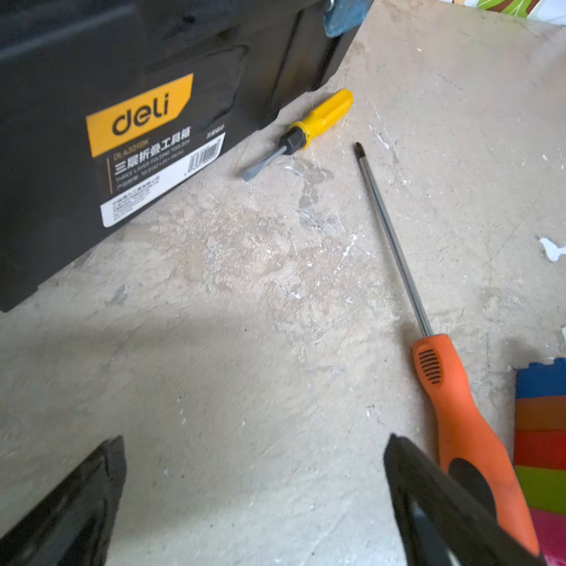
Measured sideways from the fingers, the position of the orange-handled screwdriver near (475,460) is 10.6 cm to the right.
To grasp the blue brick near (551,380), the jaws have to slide right.
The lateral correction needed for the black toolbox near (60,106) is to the left.
